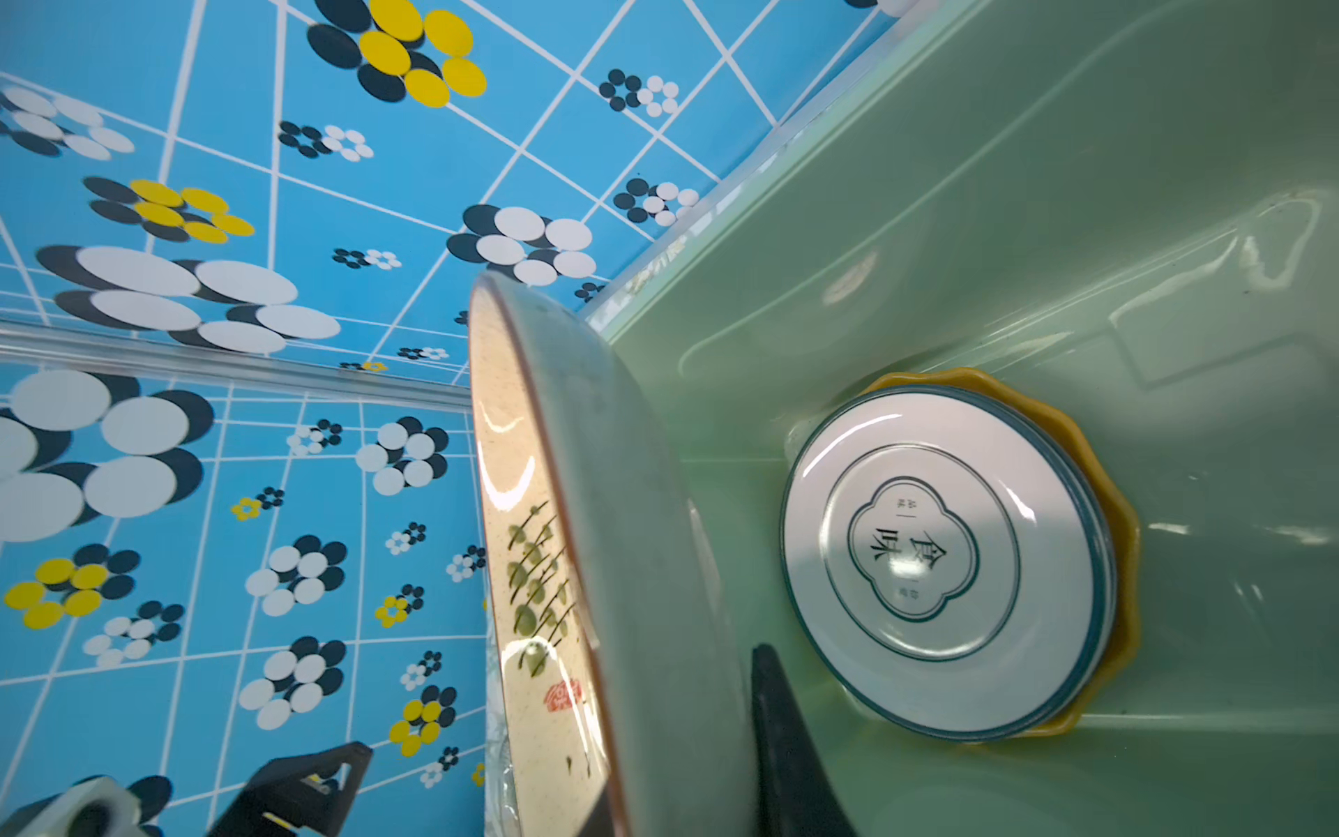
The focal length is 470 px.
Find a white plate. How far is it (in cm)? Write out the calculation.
Pixel: (946, 542)
Edge pixels: (804, 626), (1092, 496)
Size in pixels = √((1092 − 804)² + (626 − 496)²) = 316 px
Real size ≈ 17.5 cm
Depth = focal length × real size ÷ size in pixels = 470 × 17.5 ÷ 316 = 26.0 cm
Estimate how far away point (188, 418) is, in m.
0.685
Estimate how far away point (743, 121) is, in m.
0.458
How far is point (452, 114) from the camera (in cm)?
41.9
